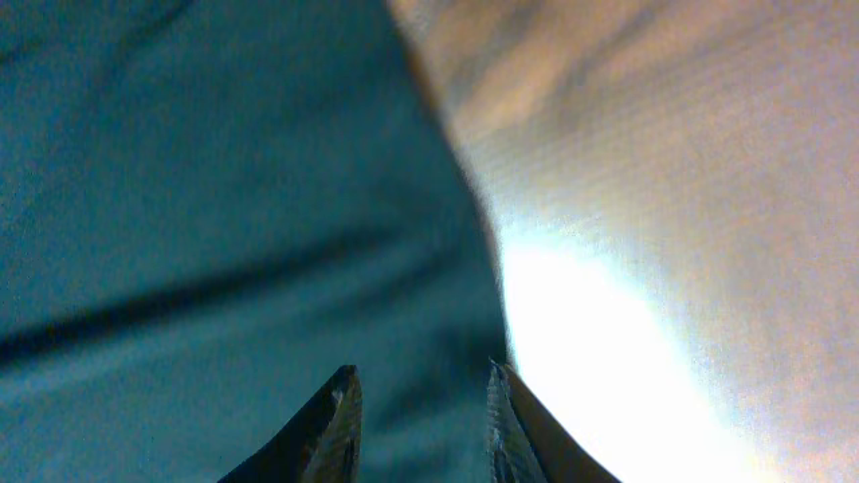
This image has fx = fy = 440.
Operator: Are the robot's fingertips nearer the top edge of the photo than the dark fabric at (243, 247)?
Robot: No.
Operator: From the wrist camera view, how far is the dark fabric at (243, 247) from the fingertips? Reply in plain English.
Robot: The gap between the jaw tips and the dark fabric at (243, 247) is about 11.8 cm.
